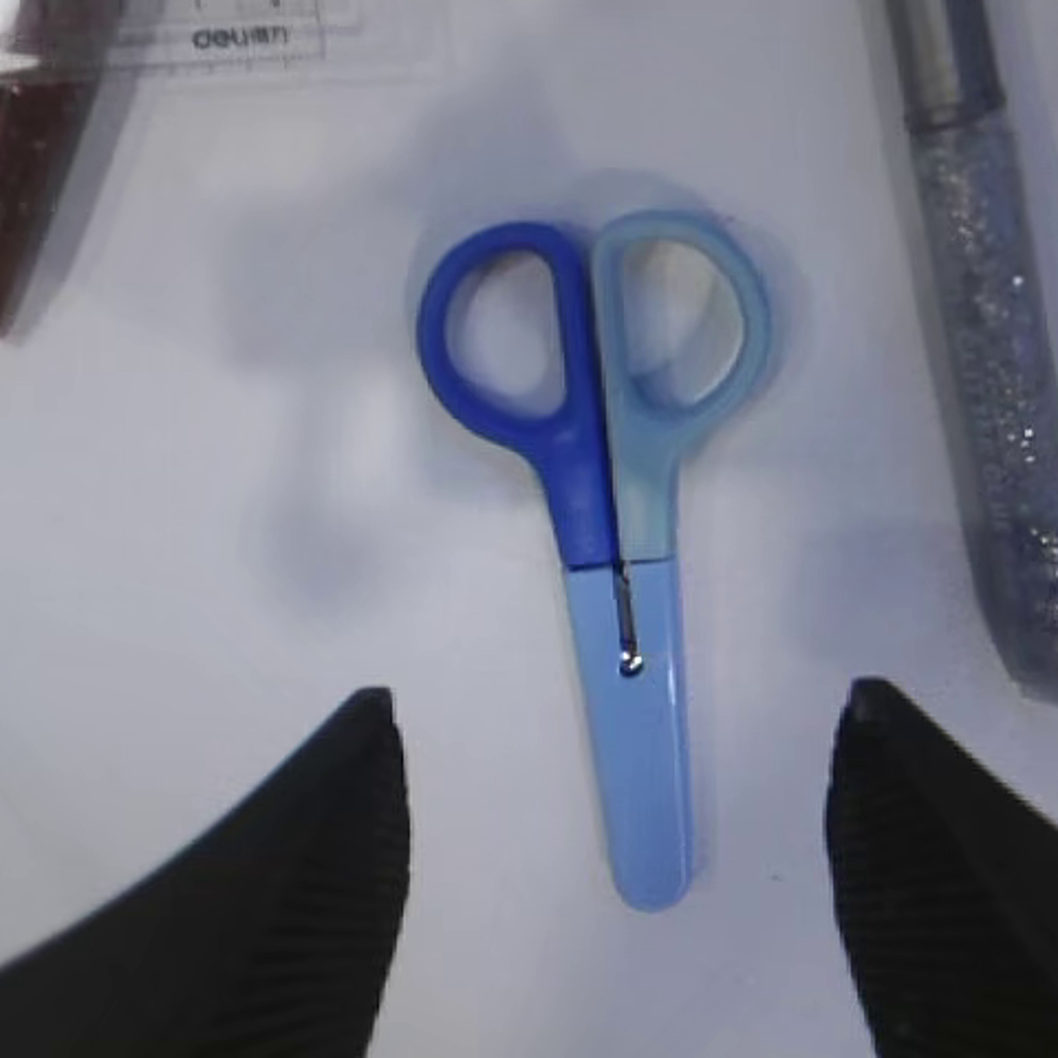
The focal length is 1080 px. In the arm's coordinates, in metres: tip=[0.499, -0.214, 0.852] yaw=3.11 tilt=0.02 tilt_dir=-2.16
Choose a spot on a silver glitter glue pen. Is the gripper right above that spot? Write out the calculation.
Silver glitter glue pen: pixel (999, 353)
Spot straight below the gripper: (603, 511)
Gap right in the image ≈ 0.058 m
Gap up in the image ≈ 0.026 m
Image right, in the arm's axes = (cos(yaw), sin(yaw)) = (cos(3.11), sin(3.11)) = (-1.000, 0.032)
Image up, in the arm's axes = (-sin(yaw), cos(yaw)) = (-0.032, -1.000)
Move = gap right × image right + gap up × image up = 0.058 × (-1.000, 0.032) + 0.026 × (-0.032, -1.000) = (-0.059, -0.024) m
Target = tip + move = (0.499, -0.214) + (-0.059, -0.024) = (0.440, -0.238) m
Length of the move = √((-0.059)² + (-0.024)²) = 0.064 m
Lined up (within 0.02 m)? 0.064 ≥ 0.02, so no
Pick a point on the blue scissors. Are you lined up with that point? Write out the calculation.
Blue scissors: pixel (609, 530)
Spot straight below the gripper: (603, 511)
Gap right in the image ≈ 0.001 m
Gap up in the image ≈ -0.004 m
Image right, in the arm's axes = (cos(yaw), sin(yaw)) = (cos(3.11), sin(3.11)) = (-1.000, 0.032)
Image up, in the arm's axes = (-sin(yaw), cos(yaw)) = (-0.032, -1.000)
Move = gap right × image right + gap up × image up = 0.001 × (-1.000, 0.032) + (-0.004) × (-0.032, -1.000) = (-0.001, 0.004) m
Target = tip + move = (0.499, -0.214) + (-0.001, 0.004) = (0.498, -0.210) m
Length of the move = √((-0.001)² + 0.004²) = 0.004 m
Lined up (within 0.02 m)? 0.004 < 0.02, so yes
